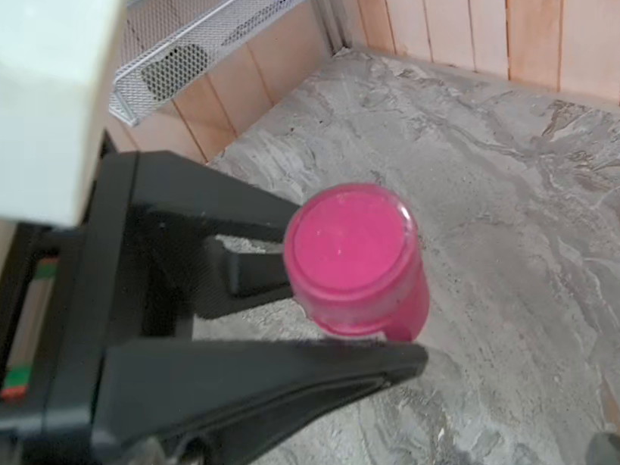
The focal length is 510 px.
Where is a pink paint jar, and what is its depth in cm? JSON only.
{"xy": [374, 257], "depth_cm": 11.7}
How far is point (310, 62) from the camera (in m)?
0.81
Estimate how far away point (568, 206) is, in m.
0.47
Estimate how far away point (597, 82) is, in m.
0.57
